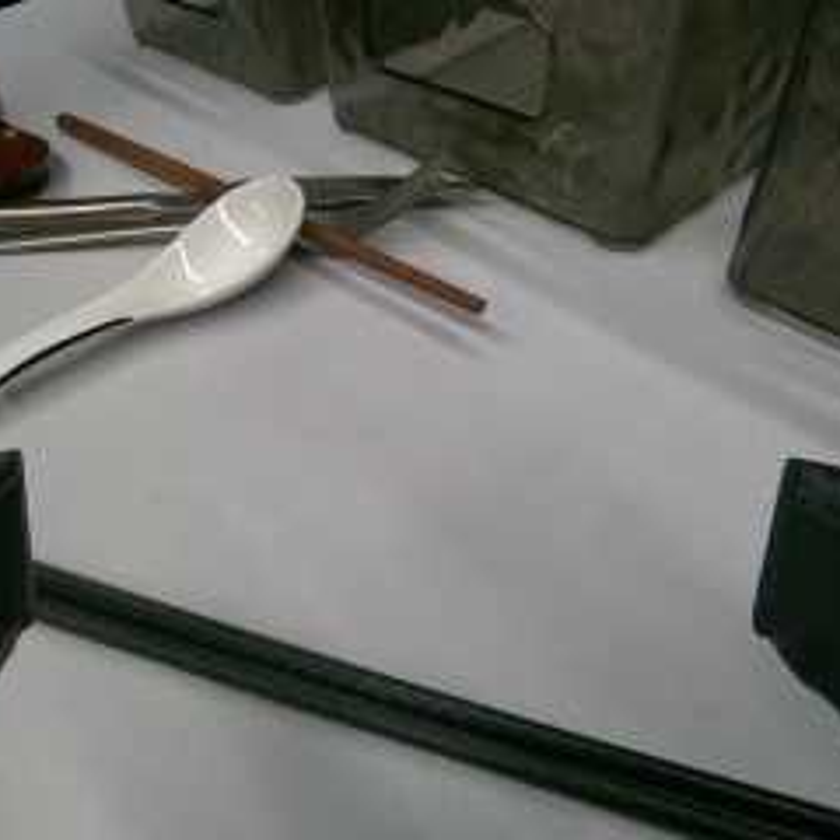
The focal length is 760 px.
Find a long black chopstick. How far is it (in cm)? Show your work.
Location: (645, 789)
Edge pixels: (458, 759), (474, 705)
Apparent span = √((474 − 458)² + (759 − 705)²) = 56 px
Actual span ≈ 1.0 cm
Distance = focal length × actual span ÷ apparent span = 760 × 1.0 ÷ 56 = 13.6 cm
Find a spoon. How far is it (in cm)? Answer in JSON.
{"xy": [229, 246], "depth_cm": 23.8}
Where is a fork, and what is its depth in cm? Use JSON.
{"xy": [358, 218], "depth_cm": 25.2}
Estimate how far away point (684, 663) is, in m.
0.14
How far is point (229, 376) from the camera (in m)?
0.22
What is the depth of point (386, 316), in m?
0.23
